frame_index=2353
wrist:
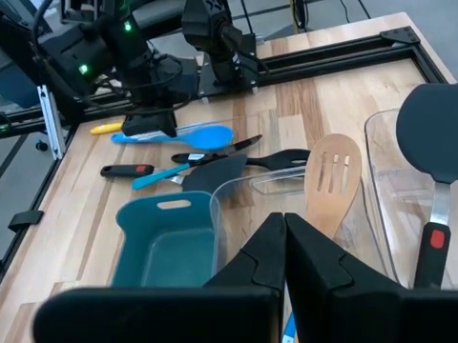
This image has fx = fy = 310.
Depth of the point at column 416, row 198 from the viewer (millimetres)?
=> 393
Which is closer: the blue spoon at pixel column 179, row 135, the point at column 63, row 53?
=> point at column 63, row 53
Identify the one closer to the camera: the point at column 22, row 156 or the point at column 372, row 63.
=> point at column 372, row 63
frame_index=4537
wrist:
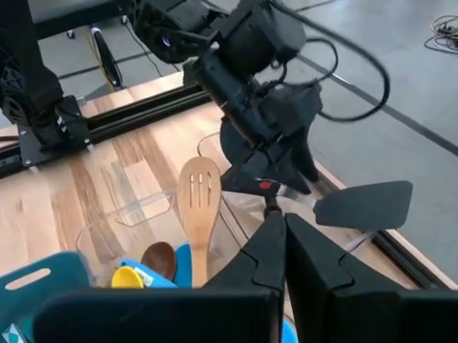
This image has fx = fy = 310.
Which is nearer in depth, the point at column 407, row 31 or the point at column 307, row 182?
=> point at column 307, row 182
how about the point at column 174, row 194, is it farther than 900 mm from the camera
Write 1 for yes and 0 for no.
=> 0
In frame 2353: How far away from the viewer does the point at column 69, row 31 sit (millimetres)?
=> 373
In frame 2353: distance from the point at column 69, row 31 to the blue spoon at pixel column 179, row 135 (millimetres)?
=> 253
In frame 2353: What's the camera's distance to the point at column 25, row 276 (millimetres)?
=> 494
